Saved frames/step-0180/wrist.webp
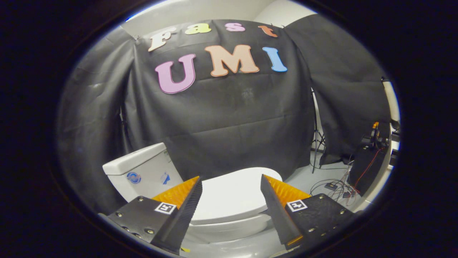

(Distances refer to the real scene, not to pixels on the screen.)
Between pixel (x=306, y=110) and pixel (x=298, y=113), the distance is 0.12 meters.
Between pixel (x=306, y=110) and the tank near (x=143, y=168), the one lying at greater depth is pixel (x=306, y=110).
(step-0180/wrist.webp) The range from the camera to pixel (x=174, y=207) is 0.06 meters.
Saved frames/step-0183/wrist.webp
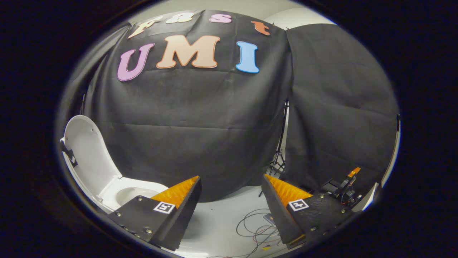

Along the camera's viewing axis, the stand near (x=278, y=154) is 0.96 meters out.
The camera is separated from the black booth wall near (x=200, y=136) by 0.67 meters.
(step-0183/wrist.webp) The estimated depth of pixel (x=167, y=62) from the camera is 0.49 meters.
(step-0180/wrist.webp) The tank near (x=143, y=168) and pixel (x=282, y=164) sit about 0.97 meters from each other.
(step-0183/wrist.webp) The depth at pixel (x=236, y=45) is 0.58 meters.
